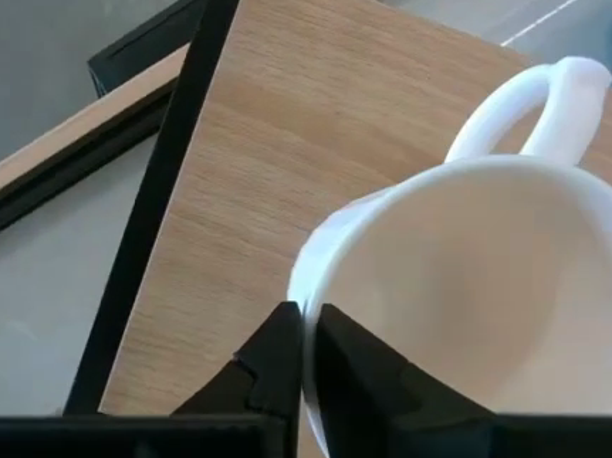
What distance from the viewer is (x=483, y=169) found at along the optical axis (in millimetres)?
106

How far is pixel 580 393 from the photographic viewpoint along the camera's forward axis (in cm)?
12.0

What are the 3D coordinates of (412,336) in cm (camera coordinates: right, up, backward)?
(2.9, -3.0, -12.8)

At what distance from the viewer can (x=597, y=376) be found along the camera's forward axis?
0.389ft

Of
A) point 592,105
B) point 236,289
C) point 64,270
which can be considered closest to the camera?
point 592,105

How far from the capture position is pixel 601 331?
0.392ft

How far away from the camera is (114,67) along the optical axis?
67.5 cm

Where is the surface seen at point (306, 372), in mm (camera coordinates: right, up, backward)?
(0, -30, -94)

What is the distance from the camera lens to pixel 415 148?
7.66 inches

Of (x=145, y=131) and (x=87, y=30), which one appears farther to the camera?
(x=87, y=30)

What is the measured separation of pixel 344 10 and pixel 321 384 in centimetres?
16.0

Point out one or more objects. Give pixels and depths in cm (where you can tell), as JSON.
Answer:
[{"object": "handle", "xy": [544, 104]}, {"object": "shelf board", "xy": [274, 152], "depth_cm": 18.8}]

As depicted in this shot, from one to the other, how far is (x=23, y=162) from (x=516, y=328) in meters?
0.326

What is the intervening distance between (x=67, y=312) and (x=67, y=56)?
102.8cm

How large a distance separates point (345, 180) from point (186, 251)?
2.80 inches

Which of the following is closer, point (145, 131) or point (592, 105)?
point (592, 105)

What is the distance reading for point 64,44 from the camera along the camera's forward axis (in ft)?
3.656

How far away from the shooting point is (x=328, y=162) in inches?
7.51
